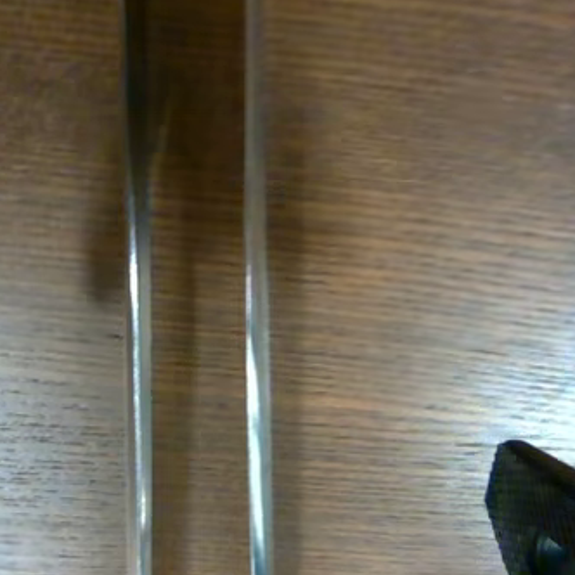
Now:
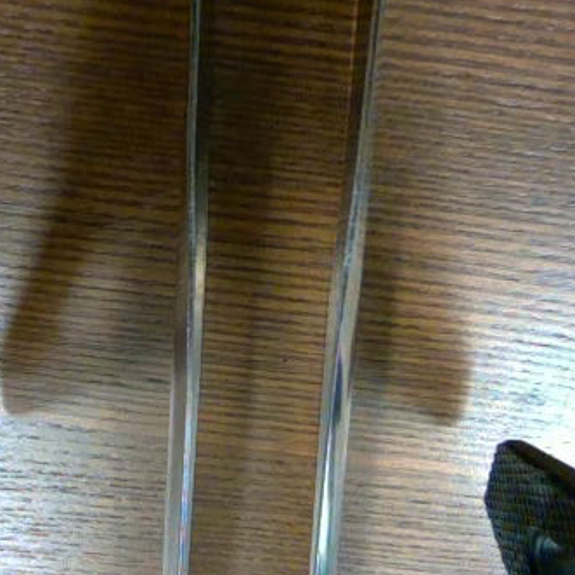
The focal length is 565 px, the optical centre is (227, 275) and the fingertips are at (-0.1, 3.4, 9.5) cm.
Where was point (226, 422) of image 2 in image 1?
[175, 371]
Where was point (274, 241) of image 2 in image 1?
[205, 215]
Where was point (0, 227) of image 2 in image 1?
out of view
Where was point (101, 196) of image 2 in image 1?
[64, 183]
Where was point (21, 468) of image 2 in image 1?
[5, 421]
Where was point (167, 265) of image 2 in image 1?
[117, 239]
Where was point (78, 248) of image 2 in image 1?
[48, 226]
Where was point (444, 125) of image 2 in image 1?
[324, 119]
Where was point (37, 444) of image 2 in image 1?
[18, 398]
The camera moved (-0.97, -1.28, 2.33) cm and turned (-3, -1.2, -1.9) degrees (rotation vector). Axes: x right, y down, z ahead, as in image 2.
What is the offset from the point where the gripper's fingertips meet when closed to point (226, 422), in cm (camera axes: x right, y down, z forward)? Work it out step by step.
Match in image 1: (175, 371)
Lens distortion: small
Without the rotation = (175, 371) rotated by (3, 1.2, 1.9) degrees = (185, 339)
Disparity in y = 339 − 422 = -83 px
Pixels from centre = 339 − 275 = 64 px
Depth = (focal length × move down − pixels from centre × move ahead) ÷ disparity = (565 × (-1.28) − 64 × 2.33) ÷ (-83) = (-723.2 − 149.12) ÷ (-83) = -872.32 ÷ (-83) = 10.5 cm
Right of the camera = (x − centre x) × depth ÷ focal length = (226 − 227) × 10.5 ÷ 565 = 0.0 cm
Down from the camera = (y − centre y) × depth ÷ focal length = (422 − 275) × 10.5 ÷ 565 = 2.7 cm
From the fingertips = (right, down, depth) − fingertips = (0.0, 2.7, 10.5) − (-0.1, 3.4, 9.5) = (0.1, -0.7, 1.0) cm
Between the fingers? maybe
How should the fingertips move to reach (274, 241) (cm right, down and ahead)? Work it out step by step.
Match in image 1: (205, 215)
Lens distortion: small
Without the rotation = (205, 215) rotated by (3, 1.2, 1.9) degrees = (219, 184)
Disparity in y = 184 − 241 = -57 px
Pixels from centre = 184 − 275 = -91 px
Depth = (focal length × move down − pixels from centre × move ahead) ÷ disparity = (565 × (-1.28) − (-91) × 2.33) ÷ (-57) = (-723.2 − (-212.03)) ÷ (-57) = -511.17 ÷ (-57) = 9.0 cm
Right of the camera = (x − centre x) × depth ÷ focal length = (274 − 227) × 9.0 ÷ 565 = 0.7 cm
Down from the camera = (y − centre y) × depth ÷ focal length = (241 − 275) × 9.0 ÷ 565 = -0.5 cm
From the fingertips = (right, down, depth) − fingertips = (0.7, -0.5, 9.0) − (-0.1, 3.4, 9.5) = (0.8, -3.9, -0.5) cm
Between the fingers? no
